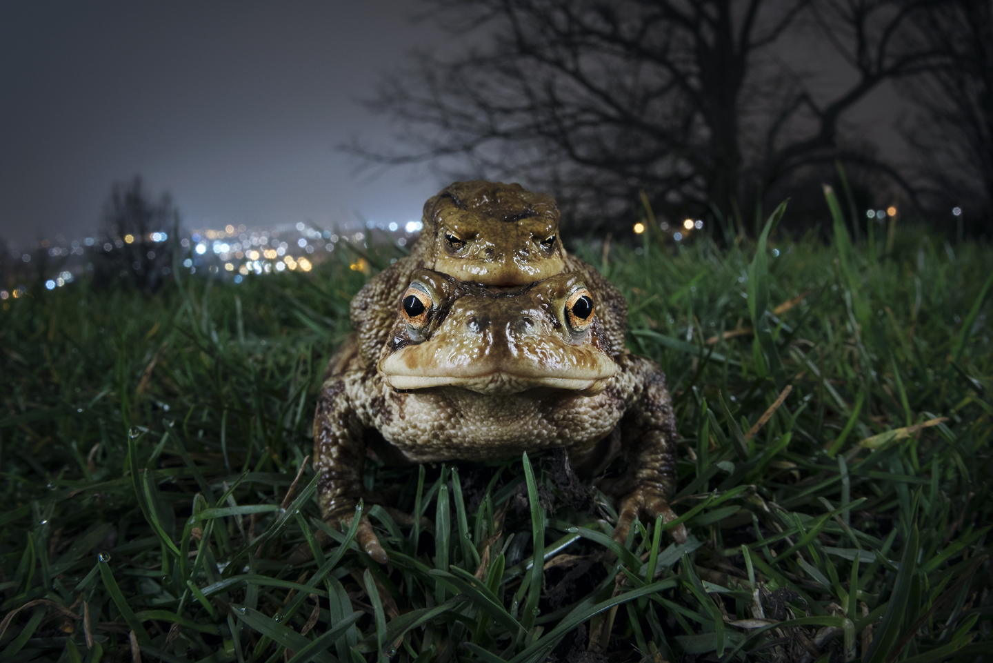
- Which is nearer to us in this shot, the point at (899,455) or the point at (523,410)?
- Comparing the point at (899,455) with the point at (523,410), the nearer to the camera is the point at (523,410).
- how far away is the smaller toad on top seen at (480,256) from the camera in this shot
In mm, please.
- The distance between the lens and the smaller toad on top seen at (480,256) is 116 mm.
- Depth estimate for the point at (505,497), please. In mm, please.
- From the look of it, the point at (505,497) is 121 mm from the camera.
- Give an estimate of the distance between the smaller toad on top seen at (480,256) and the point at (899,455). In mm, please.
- The distance of the smaller toad on top seen at (480,256) from the point at (899,455) is about 99 mm.
